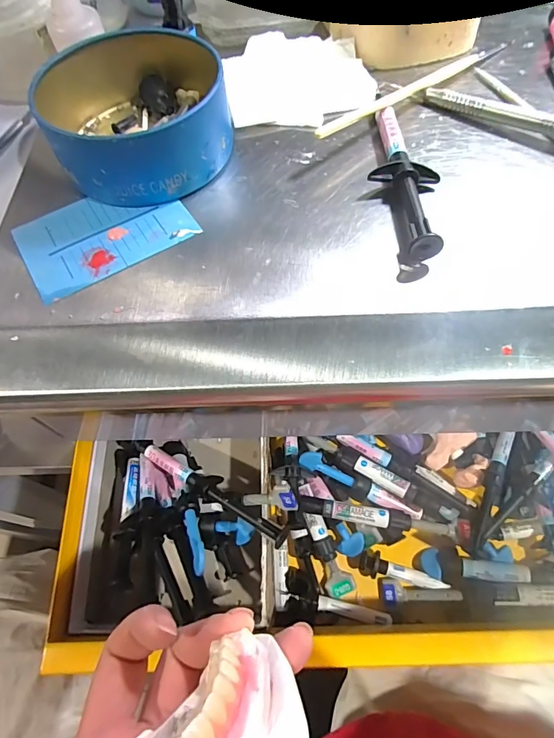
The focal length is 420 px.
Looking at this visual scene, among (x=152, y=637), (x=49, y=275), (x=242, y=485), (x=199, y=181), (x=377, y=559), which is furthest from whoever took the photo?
(x=242, y=485)

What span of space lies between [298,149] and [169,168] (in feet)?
0.249

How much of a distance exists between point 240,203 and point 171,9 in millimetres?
129

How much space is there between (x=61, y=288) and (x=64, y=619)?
0.679 feet

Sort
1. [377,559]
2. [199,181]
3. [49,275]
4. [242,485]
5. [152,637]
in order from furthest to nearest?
[242,485], [377,559], [199,181], [49,275], [152,637]

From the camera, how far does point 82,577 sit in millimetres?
284

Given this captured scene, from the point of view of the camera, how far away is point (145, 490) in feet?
0.969

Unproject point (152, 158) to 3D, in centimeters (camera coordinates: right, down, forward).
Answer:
(-5.9, -10.0, 20.0)

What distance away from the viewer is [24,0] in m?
0.239

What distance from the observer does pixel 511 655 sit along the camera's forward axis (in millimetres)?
250

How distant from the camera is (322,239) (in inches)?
8.16

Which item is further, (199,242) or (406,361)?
(199,242)

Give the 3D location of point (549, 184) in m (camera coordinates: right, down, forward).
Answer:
(0.141, -0.095, 0.218)

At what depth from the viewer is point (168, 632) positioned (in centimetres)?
16.5

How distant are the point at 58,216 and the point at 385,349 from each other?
0.597 ft

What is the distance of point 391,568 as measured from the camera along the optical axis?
0.300 metres

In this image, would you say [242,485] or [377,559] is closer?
[377,559]

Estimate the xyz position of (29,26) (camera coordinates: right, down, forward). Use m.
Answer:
(-0.144, -0.200, 0.246)

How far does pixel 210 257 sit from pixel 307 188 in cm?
6.7

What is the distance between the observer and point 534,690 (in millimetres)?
313

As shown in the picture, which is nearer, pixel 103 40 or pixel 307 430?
pixel 103 40

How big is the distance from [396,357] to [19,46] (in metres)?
0.284

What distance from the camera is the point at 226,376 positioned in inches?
7.15
